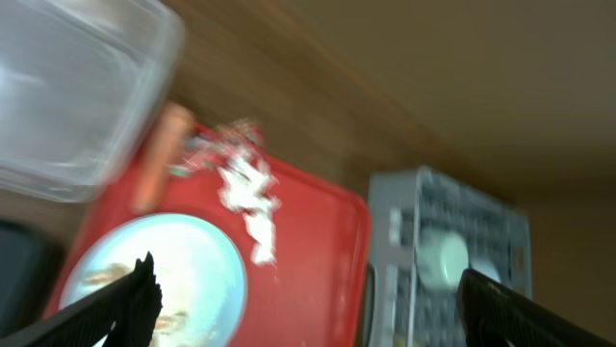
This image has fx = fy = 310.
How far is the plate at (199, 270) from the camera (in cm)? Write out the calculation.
Real size ≈ 18.4 cm
Opposite edges: (92, 247), (243, 309)
Size in the image = √((243 - 92)² + (309 - 247)²) = 163 px
Depth = focal length · real size / size in the image = 310 · 18.4 / 163 = 35.0 cm
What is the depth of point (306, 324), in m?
0.468
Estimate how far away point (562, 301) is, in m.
0.759
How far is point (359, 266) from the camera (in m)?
0.537
